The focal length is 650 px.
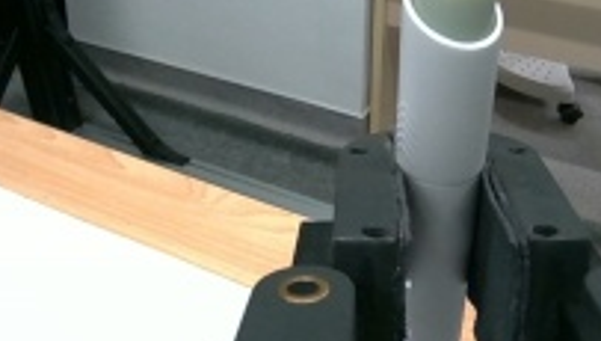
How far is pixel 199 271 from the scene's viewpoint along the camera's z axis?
0.435 metres

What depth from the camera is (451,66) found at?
8.0 centimetres

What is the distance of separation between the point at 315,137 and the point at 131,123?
0.454 m

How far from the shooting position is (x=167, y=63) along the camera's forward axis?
183.6 cm

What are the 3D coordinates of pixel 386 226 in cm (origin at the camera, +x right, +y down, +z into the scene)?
(1.1, 0.7, 7.9)

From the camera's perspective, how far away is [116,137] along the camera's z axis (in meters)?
1.737

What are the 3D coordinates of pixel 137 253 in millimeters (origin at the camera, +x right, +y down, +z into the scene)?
(-107, 55, 452)

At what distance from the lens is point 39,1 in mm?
1514

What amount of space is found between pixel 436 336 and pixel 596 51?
4.301ft

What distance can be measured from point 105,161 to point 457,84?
52.5 centimetres

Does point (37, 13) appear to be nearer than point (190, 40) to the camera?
Yes

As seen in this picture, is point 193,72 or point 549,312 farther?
point 193,72

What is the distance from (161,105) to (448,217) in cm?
181.2

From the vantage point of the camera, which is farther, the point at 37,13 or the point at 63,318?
the point at 37,13

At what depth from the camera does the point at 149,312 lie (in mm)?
410

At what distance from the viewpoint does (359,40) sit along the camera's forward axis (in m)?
1.492

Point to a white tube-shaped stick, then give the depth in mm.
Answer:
(448, 191), 92 mm

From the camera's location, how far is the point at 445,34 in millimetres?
79
